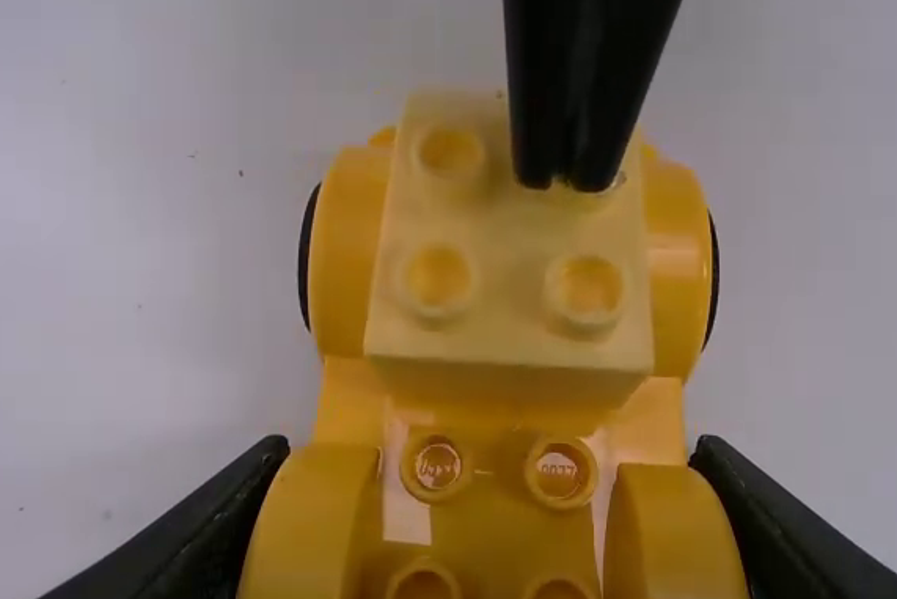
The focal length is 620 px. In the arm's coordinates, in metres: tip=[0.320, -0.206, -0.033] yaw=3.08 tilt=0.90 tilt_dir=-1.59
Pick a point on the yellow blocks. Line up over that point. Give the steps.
Yellow blocks: at (492, 546)
Going straight down, the gripper lands at: (484, 474)
Error right in the image ~ 0.002 m
Error up in the image ~ -0.010 m
Image right, in the arm's axes = (cos(yaw), sin(yaw)) = (cos(3.08), sin(3.08)) = (-0.998, 0.062)
Image up, in the arm's axes = (-sin(yaw), cos(yaw)) = (-0.062, -0.998)
Move = error right * image right + error up * image up = 0.002 * (-0.998, 0.062) + (-0.010) * (-0.062, -0.998) = (-0.001, 0.010) m
Goal = tip + move = (0.320, -0.206) + (-0.001, 0.010) = (0.319, -0.196) m
Distance to move = sqrt((-0.001)**2 + 0.010**2) = 0.010 m
Lined up to begin with (within 0.02 m)? 0.010 < 0.02, so yes
